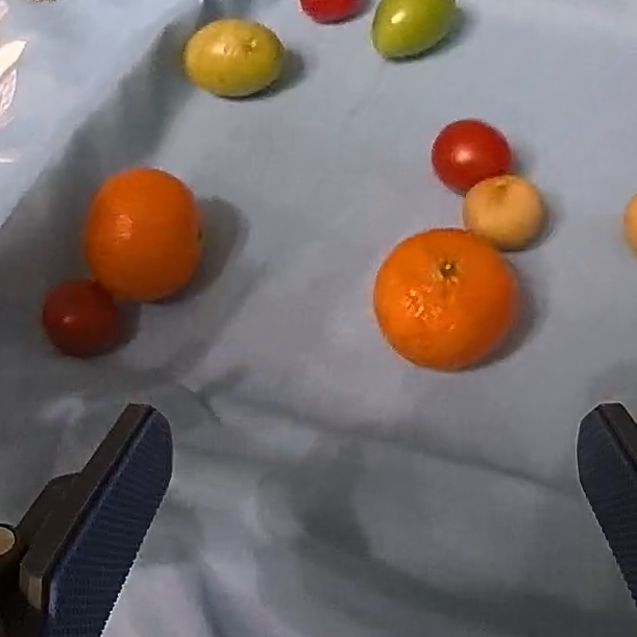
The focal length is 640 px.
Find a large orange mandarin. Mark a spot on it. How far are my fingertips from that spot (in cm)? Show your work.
Where the fingertips would meet: pixel (381, 417), depth ≈ 12.9 cm
Large orange mandarin: pixel (445, 296), depth ≈ 17.5 cm
Ahead = object depth − fingertip depth = 17.5 − 12.9 = 4.6 cm
Right of the fingertips ≈ 1.8 cm
Down from the fingertips ≈ -2.1 cm
Total distance = √(ahead² + right² + down²) = √(4.6² + 1.8² + (-2.1)²) = 5.4 cm
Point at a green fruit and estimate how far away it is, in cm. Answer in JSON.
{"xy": [417, 14], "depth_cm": 26.9}
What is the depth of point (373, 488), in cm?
15.6
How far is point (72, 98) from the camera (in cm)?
29.9
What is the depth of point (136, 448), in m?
0.096
